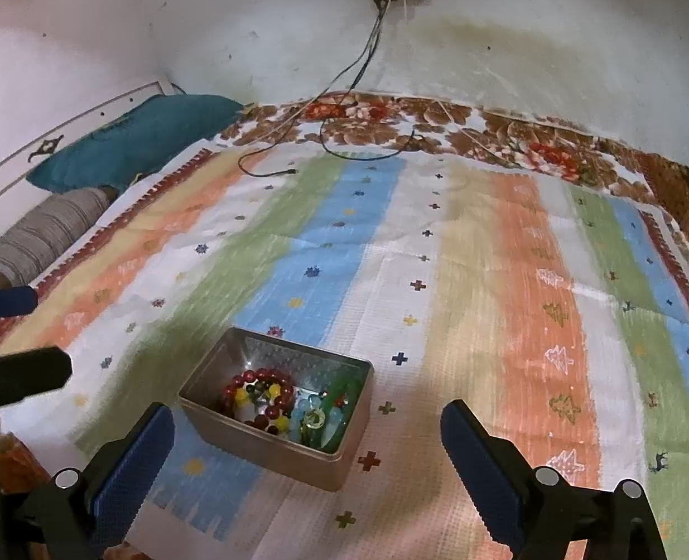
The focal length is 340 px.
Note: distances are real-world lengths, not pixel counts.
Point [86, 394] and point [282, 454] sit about 27 cm from each other.
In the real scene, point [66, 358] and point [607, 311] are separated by 56 cm, point to point.
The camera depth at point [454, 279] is 43 cm.
